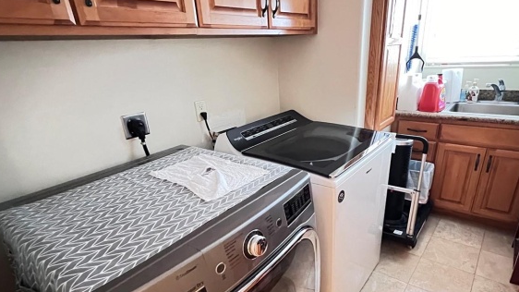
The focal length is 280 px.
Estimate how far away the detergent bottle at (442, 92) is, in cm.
206.4
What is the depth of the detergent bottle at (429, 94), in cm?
201.3
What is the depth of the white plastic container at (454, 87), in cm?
219.1
